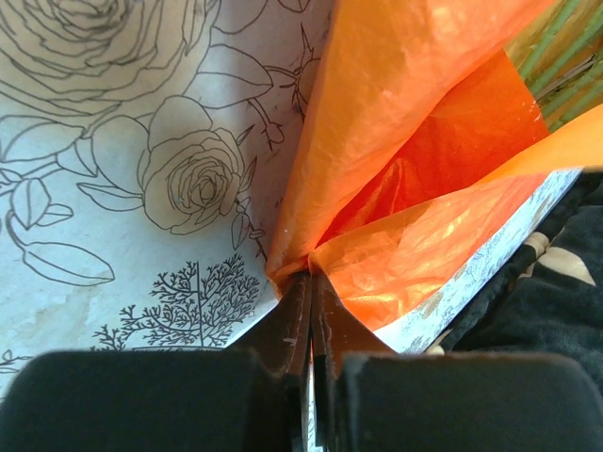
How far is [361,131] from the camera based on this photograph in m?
0.099

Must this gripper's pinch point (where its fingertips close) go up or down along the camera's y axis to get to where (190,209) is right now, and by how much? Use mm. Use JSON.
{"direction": "up", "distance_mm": 24}

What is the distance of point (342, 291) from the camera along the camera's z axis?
0.148 meters

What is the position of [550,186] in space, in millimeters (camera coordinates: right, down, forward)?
(282, -44, 449)

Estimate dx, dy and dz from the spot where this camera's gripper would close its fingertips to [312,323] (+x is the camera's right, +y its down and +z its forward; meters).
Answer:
(-0.001, 0.003, -0.053)

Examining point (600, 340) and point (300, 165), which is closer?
point (300, 165)

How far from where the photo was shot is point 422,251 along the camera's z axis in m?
0.154

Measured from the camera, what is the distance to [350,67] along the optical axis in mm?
91

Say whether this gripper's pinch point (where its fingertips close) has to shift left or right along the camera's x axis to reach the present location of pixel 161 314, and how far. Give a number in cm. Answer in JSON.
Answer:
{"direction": "left", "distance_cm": 4.1}

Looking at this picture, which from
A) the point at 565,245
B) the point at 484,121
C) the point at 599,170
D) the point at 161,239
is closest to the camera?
the point at 161,239

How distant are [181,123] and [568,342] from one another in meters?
0.503

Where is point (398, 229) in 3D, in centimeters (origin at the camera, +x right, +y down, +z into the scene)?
(3.3, 0.1, 13.8)

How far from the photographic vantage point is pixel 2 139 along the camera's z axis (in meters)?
0.062

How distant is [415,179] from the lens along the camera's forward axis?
0.149 metres

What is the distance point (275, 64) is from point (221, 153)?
0.075 ft

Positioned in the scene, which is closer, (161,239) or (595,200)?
(161,239)

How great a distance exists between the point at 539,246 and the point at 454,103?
464 millimetres

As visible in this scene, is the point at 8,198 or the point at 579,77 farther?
the point at 579,77

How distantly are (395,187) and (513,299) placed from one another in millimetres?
414

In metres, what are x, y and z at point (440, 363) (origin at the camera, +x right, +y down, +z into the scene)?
(0.011, 0.011, 0.032)

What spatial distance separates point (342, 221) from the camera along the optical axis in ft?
0.453

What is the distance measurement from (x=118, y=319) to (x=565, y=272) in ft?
1.754

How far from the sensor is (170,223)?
0.307 feet

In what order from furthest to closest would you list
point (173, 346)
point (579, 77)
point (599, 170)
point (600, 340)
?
point (599, 170) → point (600, 340) → point (579, 77) → point (173, 346)

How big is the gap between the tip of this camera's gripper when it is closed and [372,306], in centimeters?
3.3

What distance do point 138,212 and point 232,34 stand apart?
4.0 centimetres

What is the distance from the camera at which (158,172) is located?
0.084 metres
